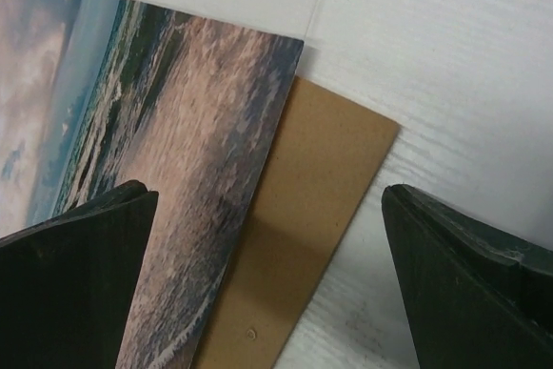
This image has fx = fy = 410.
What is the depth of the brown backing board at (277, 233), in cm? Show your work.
Actual span ≈ 3.7 cm
Edges: (246, 222), (331, 254)
Span in the image = √((331 - 246)² + (254 - 222)²) = 91 px
Depth = focal length × actual span / span in the image = 410 × 3.7 / 91 = 16.7 cm
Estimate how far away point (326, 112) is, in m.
0.163
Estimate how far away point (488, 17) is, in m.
0.145
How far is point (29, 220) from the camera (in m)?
0.224
